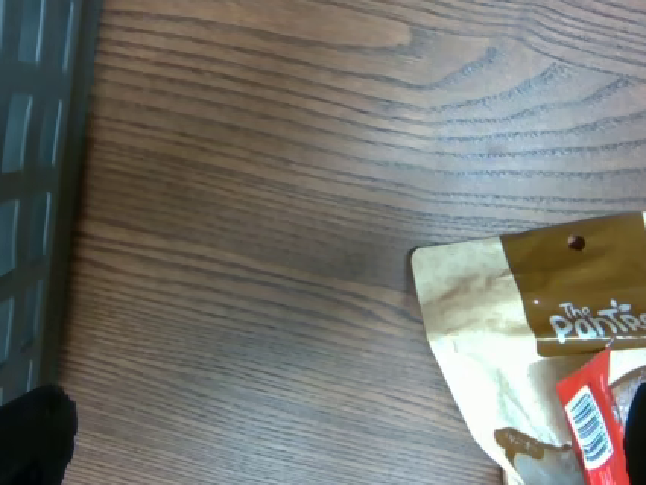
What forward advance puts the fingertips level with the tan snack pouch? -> around 13 cm
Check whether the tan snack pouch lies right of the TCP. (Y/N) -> Y
